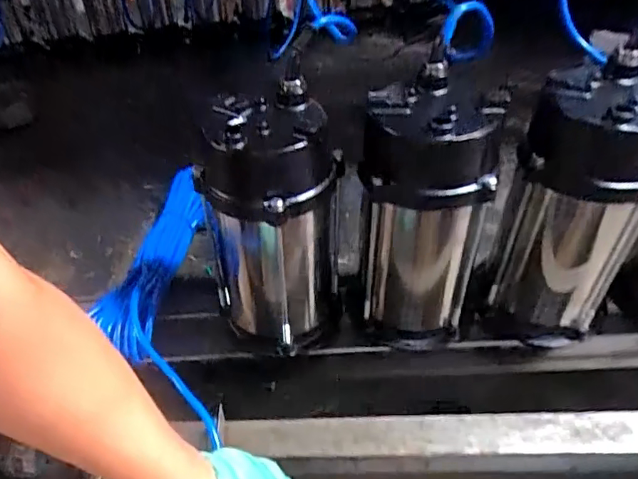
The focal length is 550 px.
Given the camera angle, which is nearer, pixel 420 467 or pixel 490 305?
pixel 420 467

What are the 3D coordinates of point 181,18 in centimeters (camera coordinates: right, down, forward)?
(-32.5, -51.4, 130.3)

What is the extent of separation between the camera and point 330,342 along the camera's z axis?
60.2 centimetres

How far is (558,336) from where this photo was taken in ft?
1.932

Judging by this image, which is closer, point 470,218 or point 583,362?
point 470,218

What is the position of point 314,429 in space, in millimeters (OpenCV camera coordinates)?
(-4, 187, 525)

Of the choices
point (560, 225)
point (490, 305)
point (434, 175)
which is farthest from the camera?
point (490, 305)

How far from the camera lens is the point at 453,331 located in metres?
0.593

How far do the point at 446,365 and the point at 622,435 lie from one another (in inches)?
6.93

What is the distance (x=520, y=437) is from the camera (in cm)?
52.1

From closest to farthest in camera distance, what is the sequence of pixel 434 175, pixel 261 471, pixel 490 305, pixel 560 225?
pixel 261 471, pixel 434 175, pixel 560 225, pixel 490 305

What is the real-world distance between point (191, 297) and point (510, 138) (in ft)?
1.309

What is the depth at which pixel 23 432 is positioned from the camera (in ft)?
0.988

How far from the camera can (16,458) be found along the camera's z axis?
1.119 metres

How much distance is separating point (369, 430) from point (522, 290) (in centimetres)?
21.7

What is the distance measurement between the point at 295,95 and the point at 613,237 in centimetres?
31.2

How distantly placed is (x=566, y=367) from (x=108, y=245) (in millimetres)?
615

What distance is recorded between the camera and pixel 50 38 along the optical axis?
131.9 cm

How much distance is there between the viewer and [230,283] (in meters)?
0.585

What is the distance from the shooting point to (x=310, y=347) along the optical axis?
0.597 metres

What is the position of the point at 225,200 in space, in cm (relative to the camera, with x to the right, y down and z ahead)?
(-8.3, -3.3, 48.0)

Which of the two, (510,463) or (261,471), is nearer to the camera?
(261,471)

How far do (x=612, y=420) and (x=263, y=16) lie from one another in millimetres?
1162
